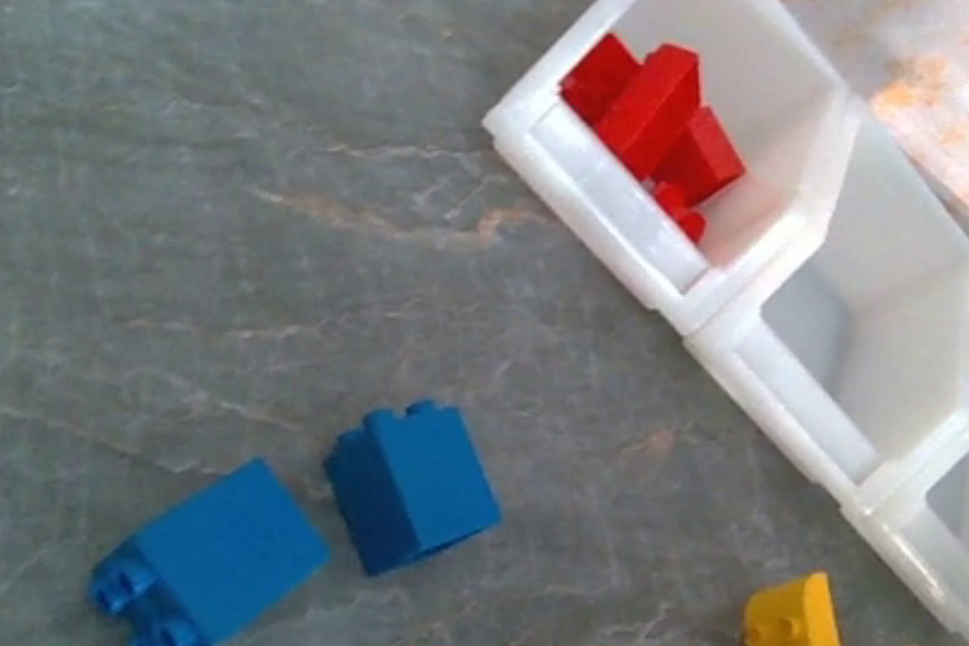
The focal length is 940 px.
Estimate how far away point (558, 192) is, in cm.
37.2
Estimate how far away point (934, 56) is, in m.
0.683
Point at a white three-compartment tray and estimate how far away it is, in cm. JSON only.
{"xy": [833, 297], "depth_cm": 54.8}
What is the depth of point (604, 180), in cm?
37.2
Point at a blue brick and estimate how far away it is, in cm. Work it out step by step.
Position in the image: (233, 549)
Opposite edges: (129, 624), (293, 503)
Apparent size = √((293 − 129)² + (624 − 503)²) = 204 px
Actual size ≈ 4.7 cm
Distance = focal length × actual size / apparent size = 940 × 4.7 / 204 = 21.7 cm
